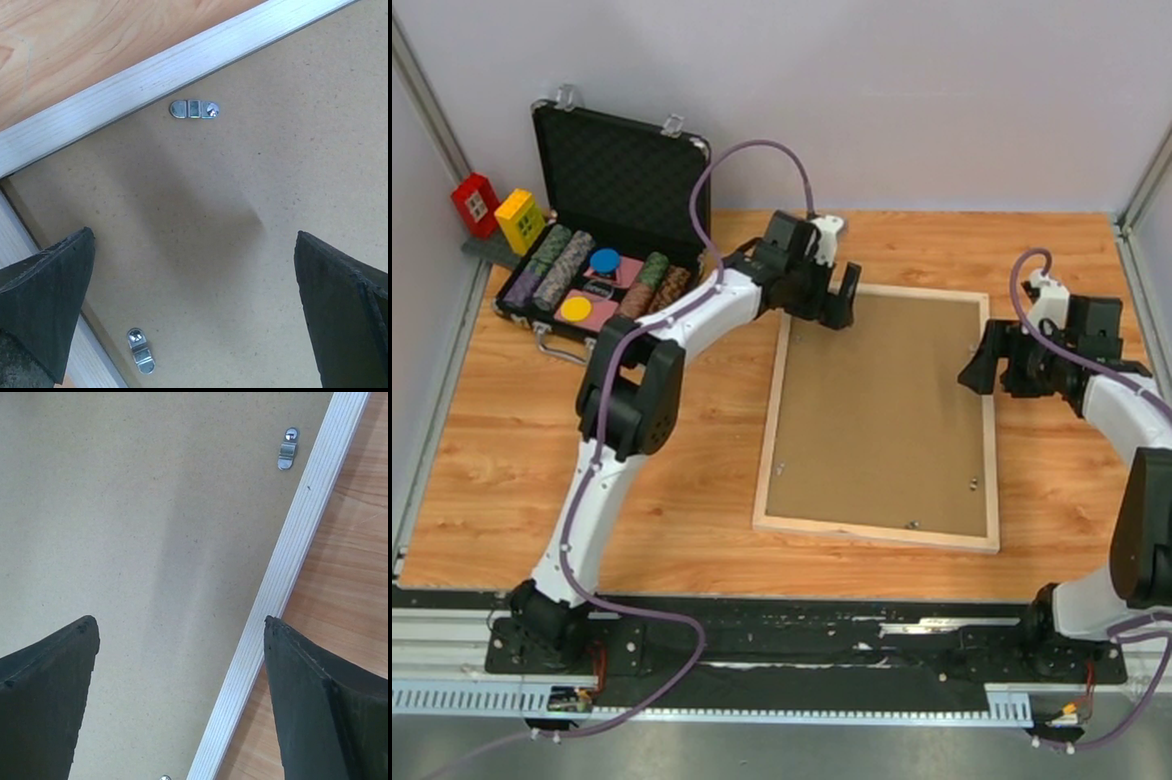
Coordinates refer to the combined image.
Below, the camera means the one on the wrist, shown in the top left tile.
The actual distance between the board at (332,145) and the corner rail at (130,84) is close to 4.3 inches.
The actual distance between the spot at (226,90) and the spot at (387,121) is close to 3.6 inches.
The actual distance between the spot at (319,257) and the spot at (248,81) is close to 3.8 inches.
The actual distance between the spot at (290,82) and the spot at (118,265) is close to 5.0 inches.
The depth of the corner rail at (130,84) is 5.7 inches.
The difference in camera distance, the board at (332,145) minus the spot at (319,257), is 2.7 inches.
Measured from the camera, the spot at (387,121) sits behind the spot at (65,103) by 1.9 inches.
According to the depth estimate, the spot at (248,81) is 6.9 inches from the camera.
